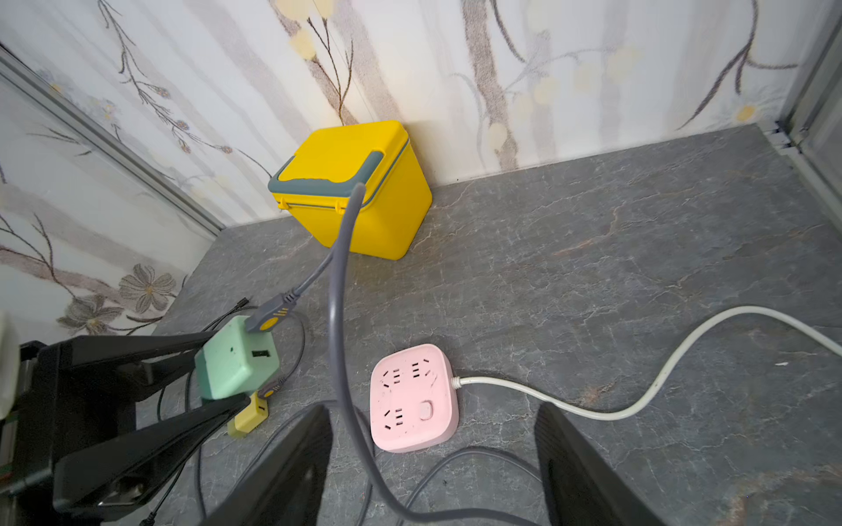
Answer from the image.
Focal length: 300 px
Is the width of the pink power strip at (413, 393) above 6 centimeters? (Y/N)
Y
